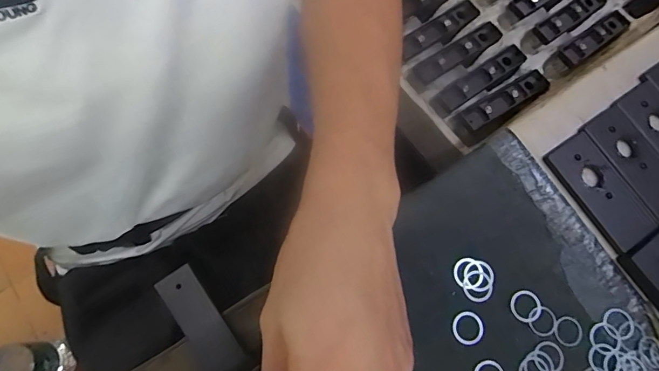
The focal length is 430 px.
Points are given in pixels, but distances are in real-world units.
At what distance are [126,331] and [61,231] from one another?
0.148m

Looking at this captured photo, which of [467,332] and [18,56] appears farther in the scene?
[467,332]

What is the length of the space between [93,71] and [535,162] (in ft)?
1.179

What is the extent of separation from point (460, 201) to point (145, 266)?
323mm

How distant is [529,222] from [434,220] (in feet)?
0.286

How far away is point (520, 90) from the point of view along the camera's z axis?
22.60 inches

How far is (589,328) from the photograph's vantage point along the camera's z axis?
359 millimetres

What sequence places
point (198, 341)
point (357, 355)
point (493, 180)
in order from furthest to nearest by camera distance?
point (493, 180) > point (198, 341) > point (357, 355)

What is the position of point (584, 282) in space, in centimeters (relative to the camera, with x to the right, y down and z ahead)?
(22.0, 8.4, 37.0)

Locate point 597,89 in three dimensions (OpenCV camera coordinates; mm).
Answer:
(267, -96, 425)

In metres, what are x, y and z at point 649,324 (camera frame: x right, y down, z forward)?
(0.273, 0.119, 0.365)

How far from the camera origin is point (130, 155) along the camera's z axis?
31.7 centimetres

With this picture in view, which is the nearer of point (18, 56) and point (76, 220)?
point (18, 56)

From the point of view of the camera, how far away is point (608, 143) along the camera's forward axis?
40.0cm

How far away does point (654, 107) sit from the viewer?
1.364ft

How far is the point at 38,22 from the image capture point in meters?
0.206

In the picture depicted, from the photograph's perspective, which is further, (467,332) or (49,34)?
(467,332)

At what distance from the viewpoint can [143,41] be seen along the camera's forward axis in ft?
0.816

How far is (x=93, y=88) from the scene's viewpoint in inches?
9.99

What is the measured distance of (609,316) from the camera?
0.363 m

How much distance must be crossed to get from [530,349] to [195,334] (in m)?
0.266

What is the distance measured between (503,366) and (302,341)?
0.753 feet

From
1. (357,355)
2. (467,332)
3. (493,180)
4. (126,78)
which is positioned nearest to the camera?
(357,355)
